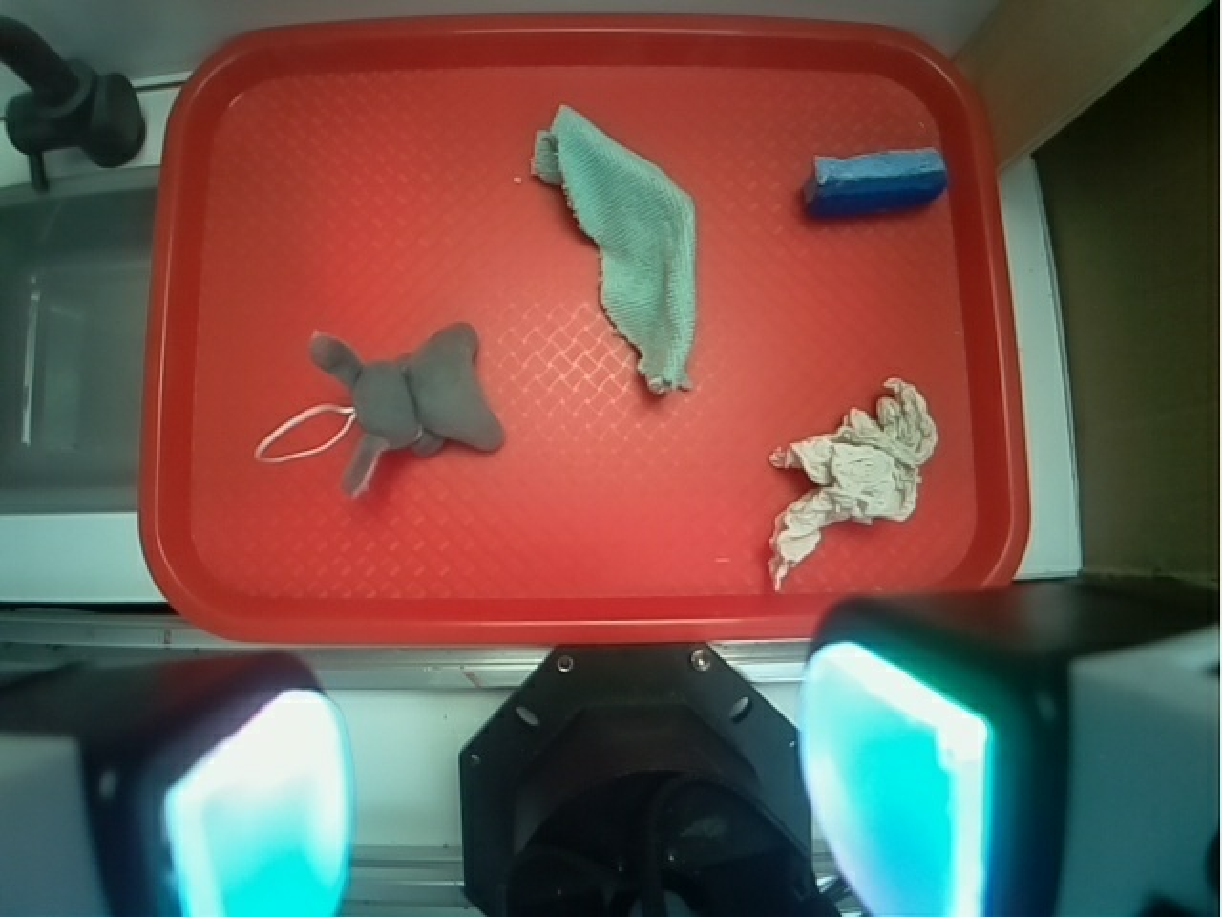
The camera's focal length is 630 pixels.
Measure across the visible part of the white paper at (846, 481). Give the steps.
Real size ~ 9.0 cm
Edges: (774, 526), (935, 426)
Size in pixels = sqrt((935 - 774)**2 + (526 - 426)**2) = 190 px
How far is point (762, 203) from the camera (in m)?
0.309
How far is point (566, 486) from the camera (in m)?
0.296
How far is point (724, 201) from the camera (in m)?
0.308
